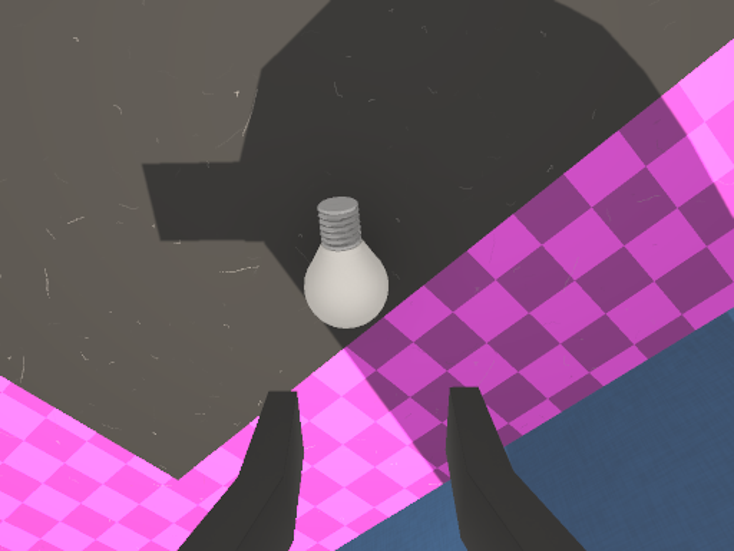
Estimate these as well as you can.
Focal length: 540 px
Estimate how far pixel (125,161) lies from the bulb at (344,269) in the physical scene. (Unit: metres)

approx. 0.086 m

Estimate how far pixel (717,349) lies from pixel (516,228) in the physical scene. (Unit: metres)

approx. 0.304 m

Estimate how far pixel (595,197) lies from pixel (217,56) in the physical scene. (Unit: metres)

approx. 0.137 m

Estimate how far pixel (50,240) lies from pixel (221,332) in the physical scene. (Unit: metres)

approx. 0.072 m

